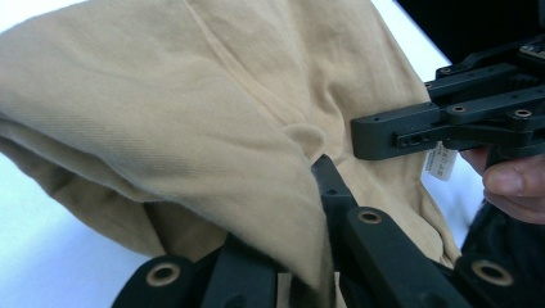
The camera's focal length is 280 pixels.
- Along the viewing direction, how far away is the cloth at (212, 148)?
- 7.0 cm
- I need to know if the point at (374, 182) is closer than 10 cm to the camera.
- no
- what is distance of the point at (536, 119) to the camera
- 11.2 cm
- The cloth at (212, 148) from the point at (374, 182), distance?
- 10.0 cm
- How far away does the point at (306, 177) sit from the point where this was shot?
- 8.2 cm
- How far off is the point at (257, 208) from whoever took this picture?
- 6.8 cm
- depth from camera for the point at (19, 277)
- 13.2 cm
